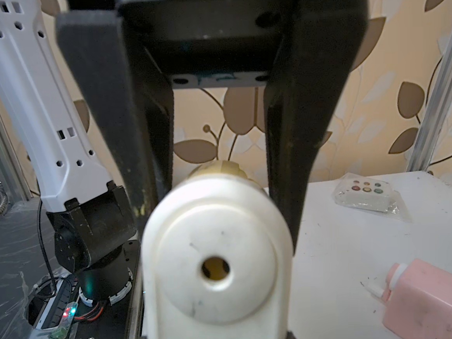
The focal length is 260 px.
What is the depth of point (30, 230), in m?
0.517
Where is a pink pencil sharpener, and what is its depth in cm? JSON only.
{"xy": [432, 301], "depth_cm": 27.1}
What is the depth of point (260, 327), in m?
0.083
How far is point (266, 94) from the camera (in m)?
0.111
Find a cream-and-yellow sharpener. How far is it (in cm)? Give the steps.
Position in the image: (217, 238)
Edge pixels: (144, 290), (288, 293)
Size in the image = √((288 − 144)² + (293 − 290)²) = 144 px
Physical size ≈ 4.6 cm
Distance from the camera = focal length × physical size / size in the image = 260 × 4.6 / 144 = 8.3 cm
